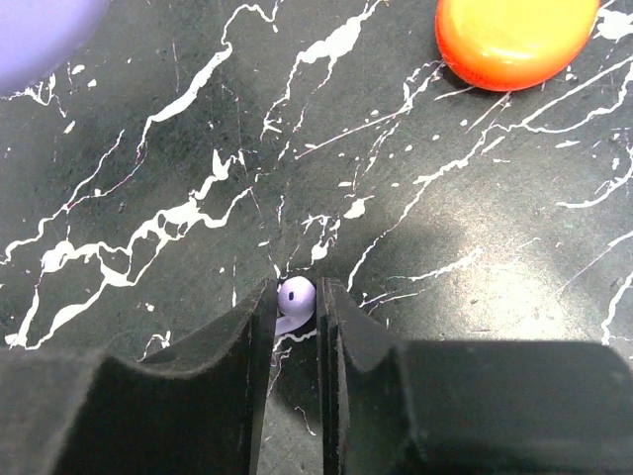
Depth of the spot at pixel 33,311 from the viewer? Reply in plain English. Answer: The spot at pixel 33,311 sits about 7.5 inches away.
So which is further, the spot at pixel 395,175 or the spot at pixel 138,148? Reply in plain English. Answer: Looks like the spot at pixel 138,148.
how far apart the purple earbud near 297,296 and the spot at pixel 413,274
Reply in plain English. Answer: That's roughly 1.8 inches.
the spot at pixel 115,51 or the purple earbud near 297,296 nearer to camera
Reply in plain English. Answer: The purple earbud near 297,296 is closer.
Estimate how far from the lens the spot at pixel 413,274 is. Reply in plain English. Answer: It's roughly 5.8 inches from the lens.
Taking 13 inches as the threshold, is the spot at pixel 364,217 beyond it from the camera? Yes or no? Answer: no
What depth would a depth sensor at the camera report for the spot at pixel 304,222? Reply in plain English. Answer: About 6.2 inches from the camera.
